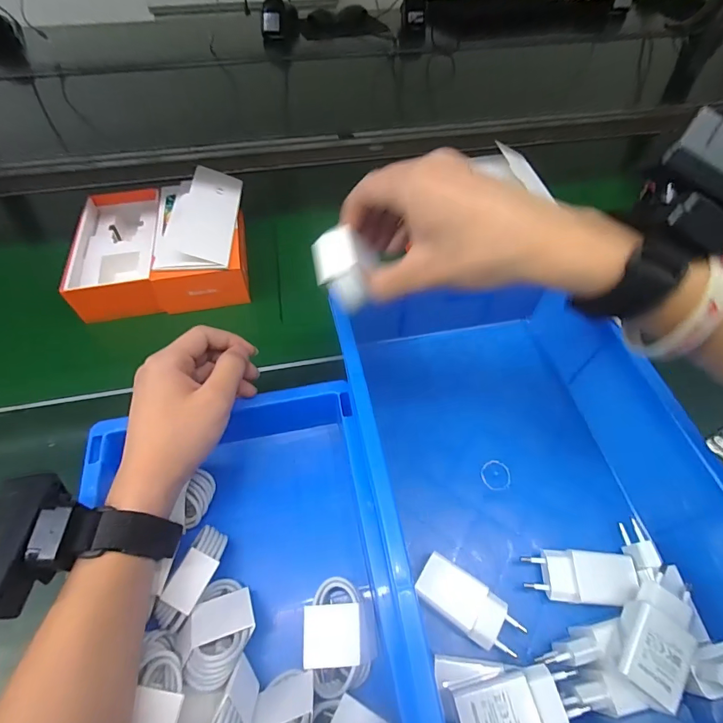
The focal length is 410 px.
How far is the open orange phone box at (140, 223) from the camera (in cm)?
52.0
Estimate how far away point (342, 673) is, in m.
0.27
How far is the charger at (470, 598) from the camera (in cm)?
29.6
